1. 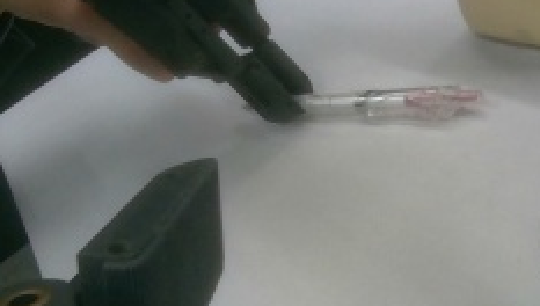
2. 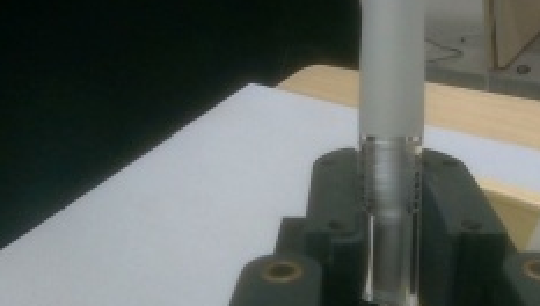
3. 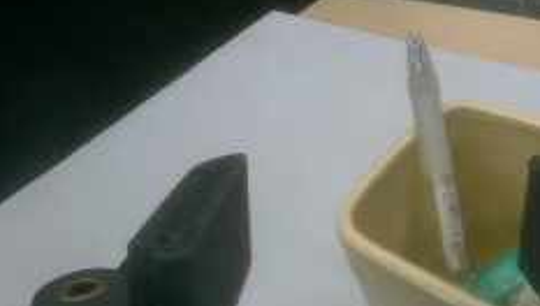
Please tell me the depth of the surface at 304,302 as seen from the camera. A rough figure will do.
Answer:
~29 centimetres
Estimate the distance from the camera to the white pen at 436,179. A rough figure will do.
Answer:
~18 centimetres
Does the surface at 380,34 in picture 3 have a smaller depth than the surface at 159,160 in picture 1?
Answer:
no
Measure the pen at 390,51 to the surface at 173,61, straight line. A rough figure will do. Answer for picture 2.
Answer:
~118 centimetres
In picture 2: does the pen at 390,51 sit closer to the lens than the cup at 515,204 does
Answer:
yes
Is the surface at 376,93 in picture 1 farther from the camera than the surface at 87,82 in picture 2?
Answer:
no
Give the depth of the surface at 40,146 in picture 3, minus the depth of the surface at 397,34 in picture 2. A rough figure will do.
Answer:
100 centimetres
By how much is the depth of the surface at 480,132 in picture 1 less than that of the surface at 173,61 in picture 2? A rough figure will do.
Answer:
101 centimetres
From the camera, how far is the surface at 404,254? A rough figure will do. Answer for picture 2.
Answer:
~9 centimetres
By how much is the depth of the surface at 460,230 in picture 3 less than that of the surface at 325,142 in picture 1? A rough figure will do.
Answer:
8 centimetres
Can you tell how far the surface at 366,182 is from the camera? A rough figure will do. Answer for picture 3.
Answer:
~18 centimetres
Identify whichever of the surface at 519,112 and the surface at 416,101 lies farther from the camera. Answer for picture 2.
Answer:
the surface at 519,112
